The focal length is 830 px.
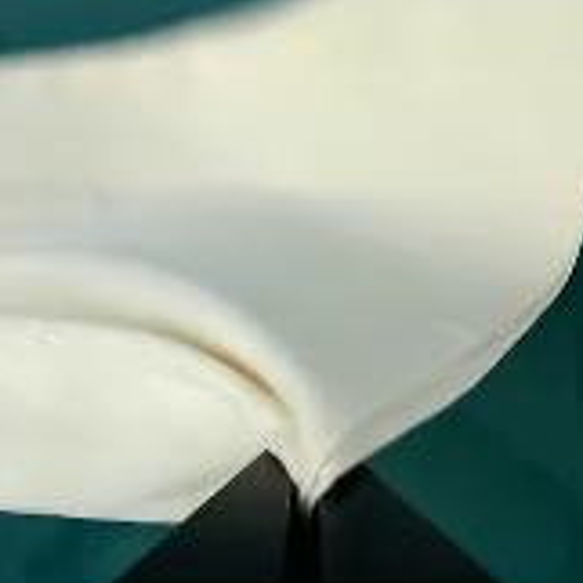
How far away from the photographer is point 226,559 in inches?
4.30

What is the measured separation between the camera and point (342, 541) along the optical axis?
0.12 meters

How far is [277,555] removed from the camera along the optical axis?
11.1 centimetres

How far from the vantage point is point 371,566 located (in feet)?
0.37

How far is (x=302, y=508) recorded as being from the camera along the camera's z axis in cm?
12.9

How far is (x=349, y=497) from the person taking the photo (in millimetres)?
133

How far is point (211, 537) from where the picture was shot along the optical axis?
0.12 meters
